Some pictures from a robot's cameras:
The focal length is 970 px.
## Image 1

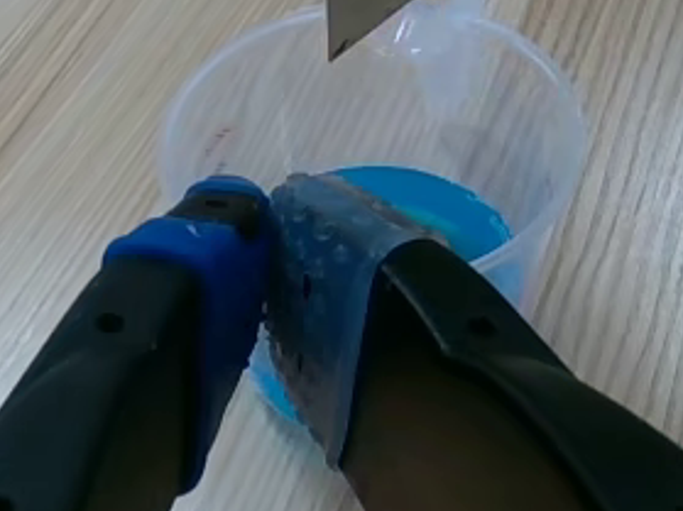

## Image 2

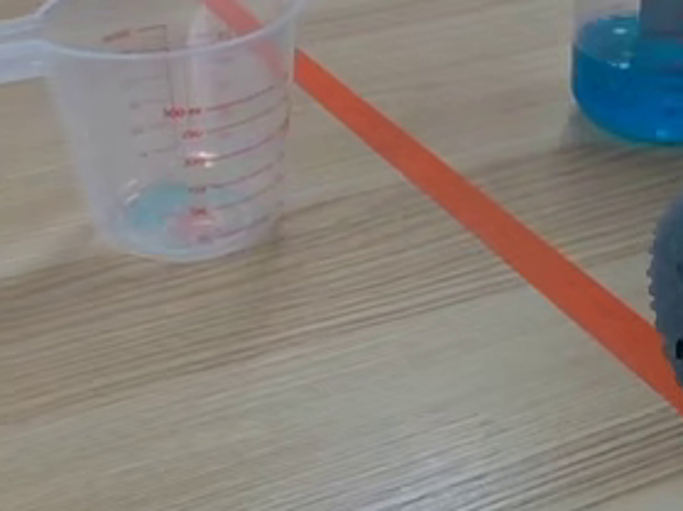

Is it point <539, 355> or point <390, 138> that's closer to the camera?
point <539, 355>
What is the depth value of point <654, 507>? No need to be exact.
255 mm
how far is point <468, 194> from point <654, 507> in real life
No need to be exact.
160 mm
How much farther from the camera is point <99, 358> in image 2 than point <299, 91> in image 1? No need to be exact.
42 mm
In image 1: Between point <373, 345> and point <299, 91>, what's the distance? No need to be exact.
155 mm
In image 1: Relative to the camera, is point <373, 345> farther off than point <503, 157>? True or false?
false
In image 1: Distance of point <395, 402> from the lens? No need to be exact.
104 mm
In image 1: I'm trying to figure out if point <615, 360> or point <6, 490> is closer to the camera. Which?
point <6, 490>
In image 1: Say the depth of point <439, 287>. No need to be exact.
102 mm
